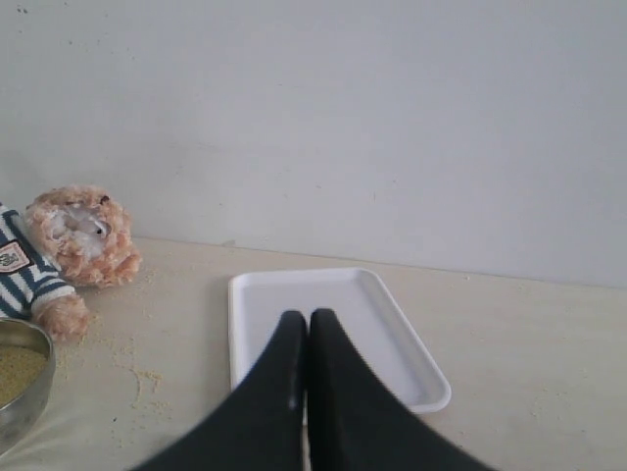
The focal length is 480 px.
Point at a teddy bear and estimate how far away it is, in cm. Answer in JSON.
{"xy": [71, 240], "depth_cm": 54.7}
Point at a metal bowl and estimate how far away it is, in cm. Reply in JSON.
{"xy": [18, 414], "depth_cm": 33.7}
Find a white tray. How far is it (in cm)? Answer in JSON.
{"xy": [377, 328], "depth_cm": 54.7}
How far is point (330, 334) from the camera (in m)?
0.101
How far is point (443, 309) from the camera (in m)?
0.593
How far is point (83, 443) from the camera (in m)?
0.383
